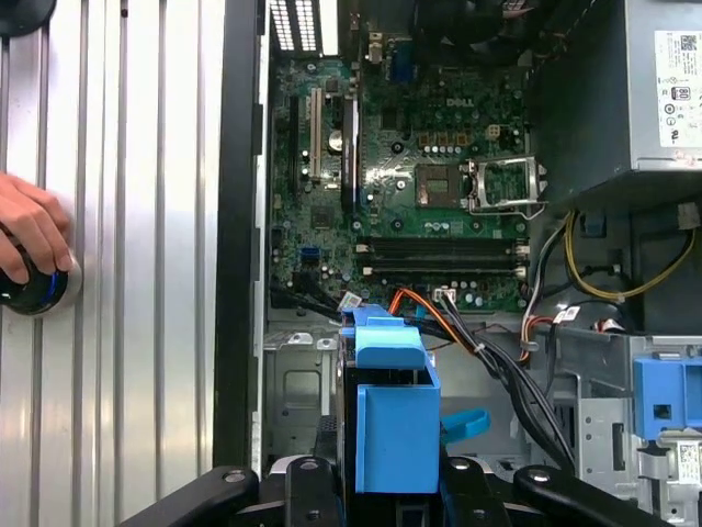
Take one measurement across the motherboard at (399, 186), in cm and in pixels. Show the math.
Actual size: about 22.5 cm
Opposite edges: (398, 287), (402, 41)
Apparent size = sqrt((402 - 398)^2 + (287 - 41)^2) = 246 px
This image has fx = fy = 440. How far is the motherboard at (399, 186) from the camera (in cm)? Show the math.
Depth = focal length * actual size / apparent size = 440 * 22.5 / 246 = 40.2 cm
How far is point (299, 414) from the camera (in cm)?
41.6
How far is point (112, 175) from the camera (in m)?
0.434
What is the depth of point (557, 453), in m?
0.295
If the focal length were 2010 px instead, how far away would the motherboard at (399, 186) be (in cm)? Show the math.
Depth = focal length * actual size / apparent size = 2010 * 22.5 / 246 = 183.8 cm
